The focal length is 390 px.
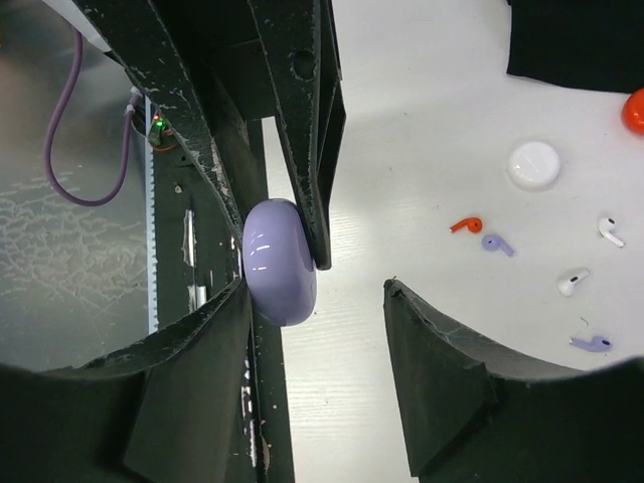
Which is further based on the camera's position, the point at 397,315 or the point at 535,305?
the point at 535,305

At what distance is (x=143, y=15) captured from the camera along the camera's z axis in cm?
10.9

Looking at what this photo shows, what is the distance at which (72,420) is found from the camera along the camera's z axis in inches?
1.88

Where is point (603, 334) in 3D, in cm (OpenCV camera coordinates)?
(26.6, 8.7, 36.8)

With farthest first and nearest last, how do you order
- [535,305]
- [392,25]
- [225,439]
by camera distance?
[392,25] > [535,305] > [225,439]

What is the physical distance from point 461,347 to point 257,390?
39.8cm

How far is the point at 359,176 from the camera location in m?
0.45

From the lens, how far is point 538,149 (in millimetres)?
395

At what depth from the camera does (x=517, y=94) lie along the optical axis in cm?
42.5

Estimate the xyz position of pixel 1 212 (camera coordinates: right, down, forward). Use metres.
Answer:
(-0.467, -0.044, 0.567)

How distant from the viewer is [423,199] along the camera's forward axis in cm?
43.0

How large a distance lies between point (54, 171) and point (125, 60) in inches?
21.53

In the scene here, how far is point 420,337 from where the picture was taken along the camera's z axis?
0.324 feet

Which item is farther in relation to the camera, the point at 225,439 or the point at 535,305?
the point at 535,305

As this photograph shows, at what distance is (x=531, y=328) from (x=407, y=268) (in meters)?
0.13

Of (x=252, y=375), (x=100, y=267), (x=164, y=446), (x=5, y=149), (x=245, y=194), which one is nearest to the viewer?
(x=164, y=446)

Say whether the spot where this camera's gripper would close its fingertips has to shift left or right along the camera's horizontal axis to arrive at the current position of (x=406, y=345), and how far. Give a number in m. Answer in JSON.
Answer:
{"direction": "right", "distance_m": 0.026}

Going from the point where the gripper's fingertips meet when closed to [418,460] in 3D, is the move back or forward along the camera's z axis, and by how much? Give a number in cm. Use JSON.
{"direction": "back", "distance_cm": 4.8}

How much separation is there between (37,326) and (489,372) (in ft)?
2.01

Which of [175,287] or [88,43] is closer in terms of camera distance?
[175,287]

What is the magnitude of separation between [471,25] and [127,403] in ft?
1.71

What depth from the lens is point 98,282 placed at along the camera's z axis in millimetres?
507

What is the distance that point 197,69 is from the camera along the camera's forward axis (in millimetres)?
133

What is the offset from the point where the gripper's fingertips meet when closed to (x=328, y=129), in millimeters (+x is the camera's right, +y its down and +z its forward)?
(5, -68, 26)

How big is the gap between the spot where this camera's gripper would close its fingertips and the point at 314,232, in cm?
2.1

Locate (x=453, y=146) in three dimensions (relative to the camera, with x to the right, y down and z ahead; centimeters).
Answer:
(14.5, -10.6, 43.2)

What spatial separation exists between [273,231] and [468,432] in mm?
89
